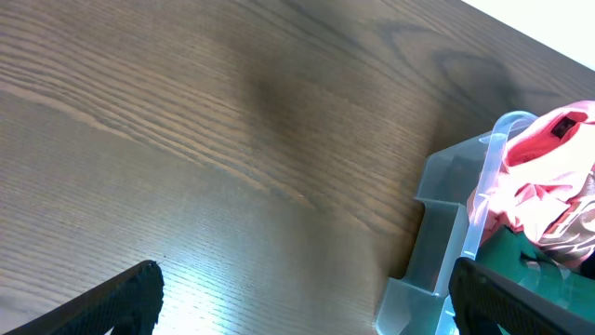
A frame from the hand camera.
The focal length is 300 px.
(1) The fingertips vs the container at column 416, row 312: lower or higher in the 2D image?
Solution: higher
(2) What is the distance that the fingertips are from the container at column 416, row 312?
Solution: 27.3 centimeters
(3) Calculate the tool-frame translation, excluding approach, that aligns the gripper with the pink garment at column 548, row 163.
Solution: 20.4 centimeters right, then 3.1 centimeters down
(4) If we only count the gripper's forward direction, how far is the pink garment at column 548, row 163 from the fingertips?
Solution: 15.0 centimeters
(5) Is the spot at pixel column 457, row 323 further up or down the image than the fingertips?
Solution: down
